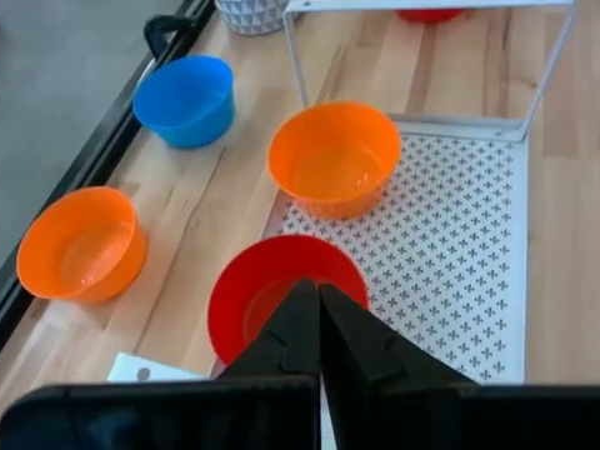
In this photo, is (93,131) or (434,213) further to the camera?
(93,131)

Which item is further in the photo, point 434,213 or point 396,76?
point 396,76

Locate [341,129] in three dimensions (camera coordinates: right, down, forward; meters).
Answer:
(0.042, -0.096, 0.410)

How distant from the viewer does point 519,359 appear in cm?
29.1

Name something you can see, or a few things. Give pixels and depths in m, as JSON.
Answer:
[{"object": "red bowl", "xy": [254, 283], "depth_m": 0.340}]

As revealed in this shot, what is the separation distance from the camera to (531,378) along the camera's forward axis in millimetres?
284

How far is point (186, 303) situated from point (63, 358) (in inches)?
4.84

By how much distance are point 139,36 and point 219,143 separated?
2.281 m

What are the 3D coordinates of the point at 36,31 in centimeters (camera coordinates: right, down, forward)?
(-171.7, -126.0, 256.0)

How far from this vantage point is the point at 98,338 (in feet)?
1.181

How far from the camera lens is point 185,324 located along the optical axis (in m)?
0.352

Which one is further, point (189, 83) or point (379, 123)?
point (189, 83)

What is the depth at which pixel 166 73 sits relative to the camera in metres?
0.482

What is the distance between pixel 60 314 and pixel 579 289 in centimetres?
44.9

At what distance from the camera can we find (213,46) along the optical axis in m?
0.567

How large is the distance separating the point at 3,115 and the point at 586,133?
2618mm

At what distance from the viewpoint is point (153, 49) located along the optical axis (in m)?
0.584

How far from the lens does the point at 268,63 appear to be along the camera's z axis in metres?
0.525
